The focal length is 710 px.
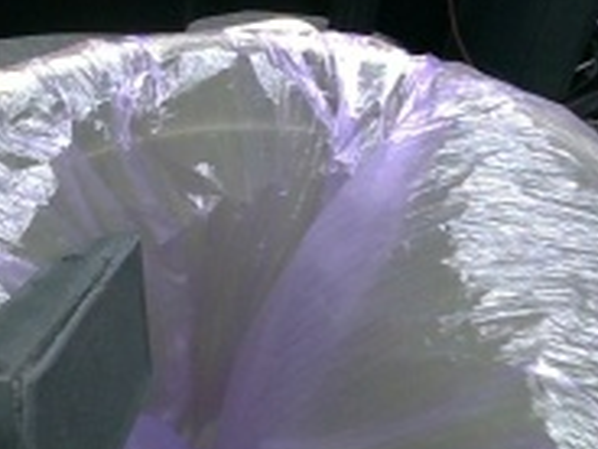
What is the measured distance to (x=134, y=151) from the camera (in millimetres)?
204

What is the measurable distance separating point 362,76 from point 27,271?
0.120 metres

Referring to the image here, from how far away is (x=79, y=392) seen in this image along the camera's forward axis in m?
0.077

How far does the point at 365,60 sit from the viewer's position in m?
0.229

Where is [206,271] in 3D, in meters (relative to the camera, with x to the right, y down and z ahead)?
(-0.030, 0.015, 0.234)

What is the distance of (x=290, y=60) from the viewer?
22.7cm

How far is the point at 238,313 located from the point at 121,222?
0.183 ft

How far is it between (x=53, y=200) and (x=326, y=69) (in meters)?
0.096

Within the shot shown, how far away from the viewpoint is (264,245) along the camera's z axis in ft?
0.761

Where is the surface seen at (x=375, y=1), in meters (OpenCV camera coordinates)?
(0.167, -0.482, 1.515)

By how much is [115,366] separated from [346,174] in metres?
0.143

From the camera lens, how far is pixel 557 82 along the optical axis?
1.560 m

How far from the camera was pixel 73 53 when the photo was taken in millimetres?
202

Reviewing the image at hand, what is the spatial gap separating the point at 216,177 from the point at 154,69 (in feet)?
0.122

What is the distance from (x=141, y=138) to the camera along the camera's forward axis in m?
0.206

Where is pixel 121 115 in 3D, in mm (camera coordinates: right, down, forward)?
(-50, -31, 202)

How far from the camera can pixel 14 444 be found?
0.066 m
